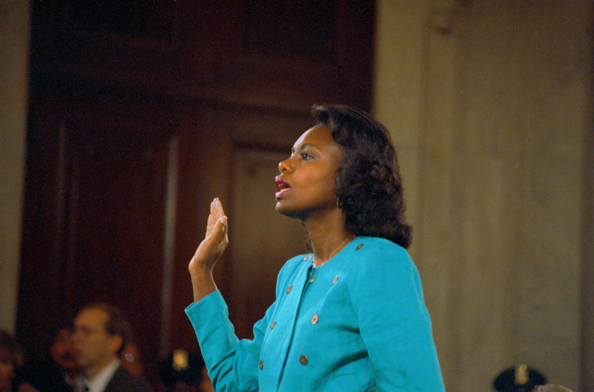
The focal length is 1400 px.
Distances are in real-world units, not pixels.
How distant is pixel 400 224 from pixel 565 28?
20.0ft

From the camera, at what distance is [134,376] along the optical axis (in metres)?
6.52

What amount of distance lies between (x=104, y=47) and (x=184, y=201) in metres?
1.01

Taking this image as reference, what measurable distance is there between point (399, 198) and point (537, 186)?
5.87 metres

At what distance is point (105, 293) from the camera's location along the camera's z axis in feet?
25.7

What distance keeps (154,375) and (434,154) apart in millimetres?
2320

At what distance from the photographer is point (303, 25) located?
887 centimetres

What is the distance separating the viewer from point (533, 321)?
356 inches

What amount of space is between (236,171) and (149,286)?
0.95 metres

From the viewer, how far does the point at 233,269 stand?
8.41 meters

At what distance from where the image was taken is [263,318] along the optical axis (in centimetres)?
375

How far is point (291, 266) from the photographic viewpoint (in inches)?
148

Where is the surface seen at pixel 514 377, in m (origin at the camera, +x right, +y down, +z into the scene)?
(1.14, 0.96, 7.39)

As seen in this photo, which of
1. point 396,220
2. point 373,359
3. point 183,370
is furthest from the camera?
point 183,370

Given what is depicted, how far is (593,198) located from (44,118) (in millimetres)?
3527

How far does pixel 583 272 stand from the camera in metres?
9.01

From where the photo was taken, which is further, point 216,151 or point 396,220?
point 216,151

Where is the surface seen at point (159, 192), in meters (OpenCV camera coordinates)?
(-0.80, -0.02, 8.16)

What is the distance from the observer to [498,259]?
905cm

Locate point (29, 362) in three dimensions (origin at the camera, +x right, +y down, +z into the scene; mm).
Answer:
(-1293, 804, 6777)

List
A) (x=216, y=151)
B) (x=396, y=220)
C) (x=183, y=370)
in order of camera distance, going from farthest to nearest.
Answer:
(x=216, y=151) → (x=183, y=370) → (x=396, y=220)

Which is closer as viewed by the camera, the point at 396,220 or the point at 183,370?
the point at 396,220
